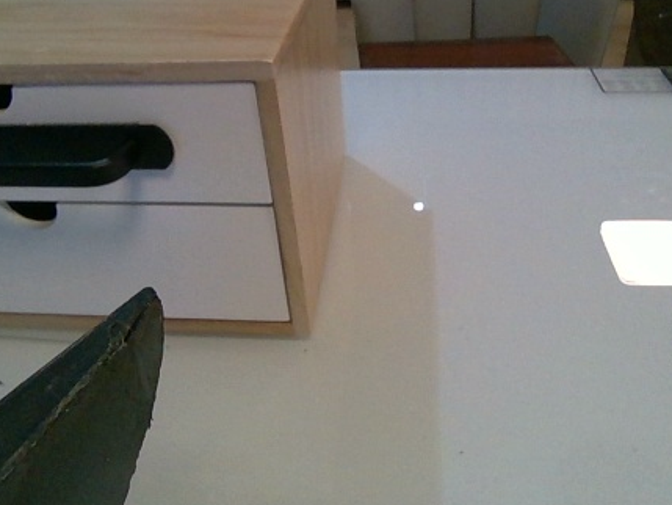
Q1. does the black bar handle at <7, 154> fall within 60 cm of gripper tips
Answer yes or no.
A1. Yes

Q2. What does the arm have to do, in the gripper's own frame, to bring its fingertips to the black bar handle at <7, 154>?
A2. Left 21.1 cm, then down 9.6 cm, then forward 22.9 cm

